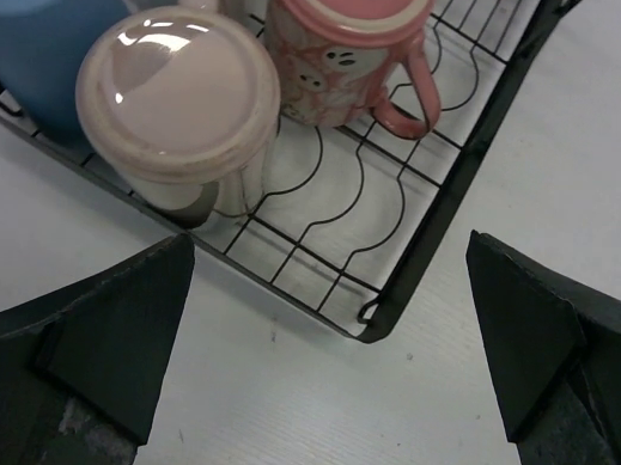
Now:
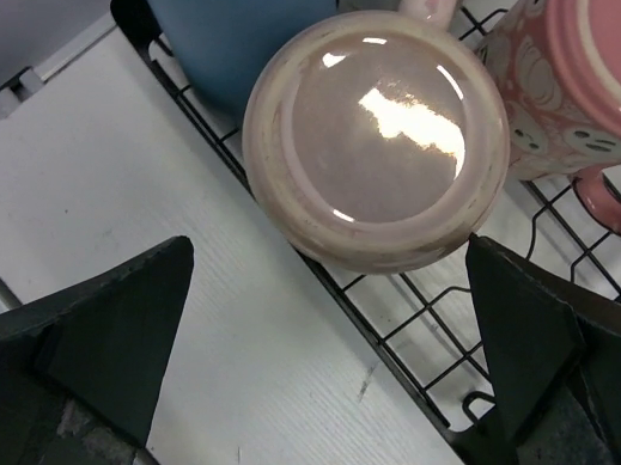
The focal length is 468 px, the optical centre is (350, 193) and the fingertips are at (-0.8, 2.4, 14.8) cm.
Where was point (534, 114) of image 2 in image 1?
[301, 56]
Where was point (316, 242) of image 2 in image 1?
[152, 168]
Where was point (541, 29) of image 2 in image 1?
out of view
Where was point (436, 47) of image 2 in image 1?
[204, 20]
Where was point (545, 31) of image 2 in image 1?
out of view
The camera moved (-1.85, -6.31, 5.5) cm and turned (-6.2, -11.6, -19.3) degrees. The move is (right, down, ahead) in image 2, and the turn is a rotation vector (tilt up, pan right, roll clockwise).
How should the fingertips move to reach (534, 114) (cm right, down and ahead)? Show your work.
In image 1: (301, 56)
Lens distortion: small
Without the rotation = (301, 56) rotated by (6.2, 11.6, 19.3) degrees = (454, 5)
Parallax in y = 5 - 114 = -109 px
Pixels from centre = 5 - 193 = -188 px
Depth = (focal length × move down - pixels from centre × move ahead) / parallax = (468 × (-6.31) - (-188) × 5.5) / (-109) = (-2953.08 - (-1034)) / (-109) = -1919.08 / (-109) = 17.6 cm
Right of the camera = (x - centre x) × depth / focal length = (534 - 350) × 17.6 / 468 = 6.9 cm
Down from the camera = (y - centre y) × depth / focal length = (114 - 193) × 17.6 / 468 = -3.0 cm
From the fingertips = (right, down, depth) - fingertips = (6.9, -3.0, 17.6) - (-0.8, 2.4, 14.8) = (7.7, -5.4, 2.8) cm
Between the fingers? no
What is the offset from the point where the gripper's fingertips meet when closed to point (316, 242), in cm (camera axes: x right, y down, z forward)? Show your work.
In image 1: (152, 168)
Lens distortion: small
Without the rotation = (152, 168) rotated by (6.2, 11.6, 19.3) degrees = (279, 74)
Parallax in y = 74 - 242 = -168 px
Pixels from centre = 74 - 193 = -119 px
Depth = (focal length × move down - pixels from centre × move ahead) / parallax = (468 × (-6.31) - (-119) × 5.5) / (-168) = (-2953.08 - (-654.5)) / (-168) = -2298.58 / (-168) = 13.7 cm
Right of the camera = (x - centre x) × depth / focal length = (316 - 350) × 13.7 / 468 = -1.0 cm
Down from the camera = (y - centre y) × depth / focal length = (242 - 193) × 13.7 / 468 = 1.4 cm
From the fingertips = (right, down, depth) - fingertips = (-1.0, 1.4, 13.7) - (-0.8, 2.4, 14.8) = (-0.2, -1.0, -1.1) cm
Between the fingers? maybe
